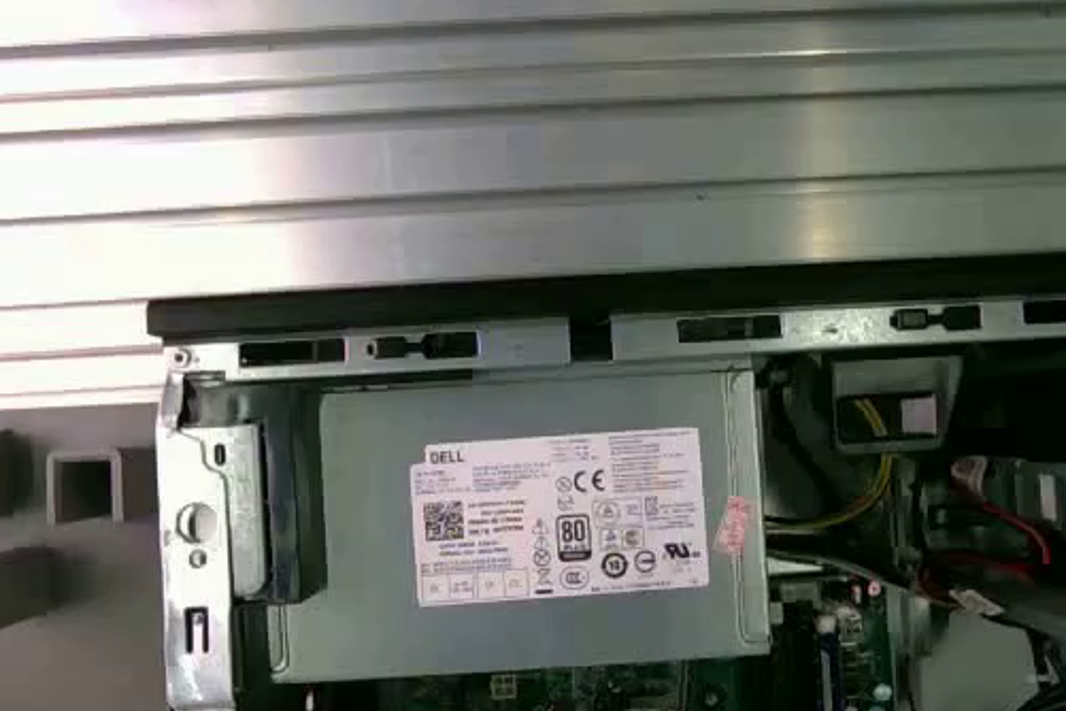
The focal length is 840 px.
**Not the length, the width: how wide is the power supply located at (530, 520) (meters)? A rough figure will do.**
0.08

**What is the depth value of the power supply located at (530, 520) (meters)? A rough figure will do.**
0.22

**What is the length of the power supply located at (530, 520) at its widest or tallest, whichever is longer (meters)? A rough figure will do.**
0.11

